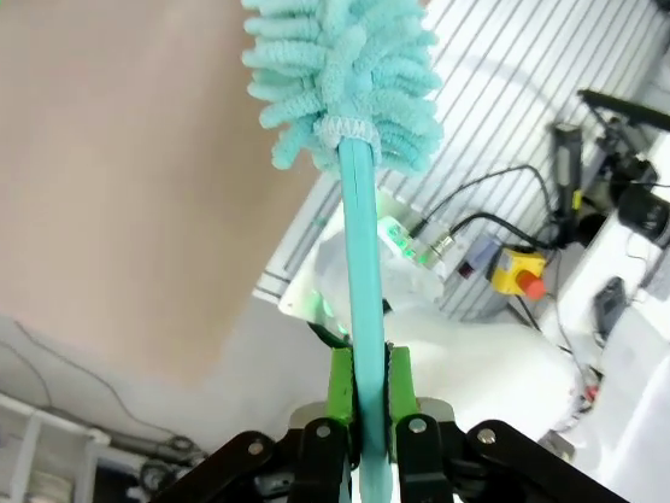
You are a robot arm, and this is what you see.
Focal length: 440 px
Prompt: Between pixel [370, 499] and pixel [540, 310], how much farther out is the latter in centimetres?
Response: Roughly 63.6cm

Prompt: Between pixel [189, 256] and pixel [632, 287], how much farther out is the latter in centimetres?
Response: Roughly 27.4cm

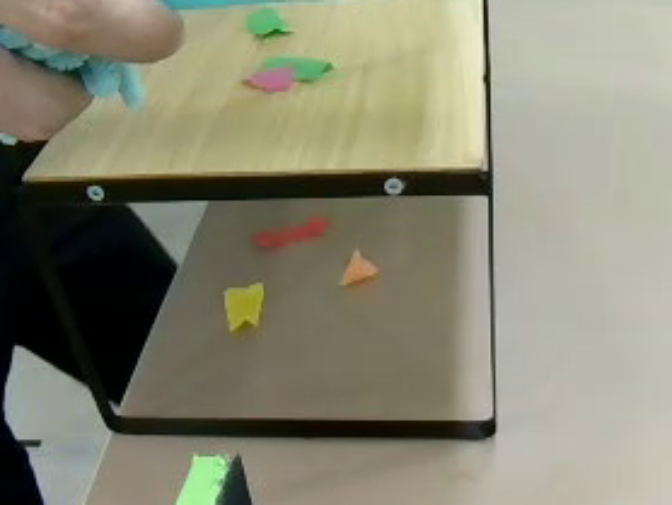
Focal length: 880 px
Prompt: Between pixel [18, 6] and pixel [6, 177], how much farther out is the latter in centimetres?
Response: Roughly 47.3cm

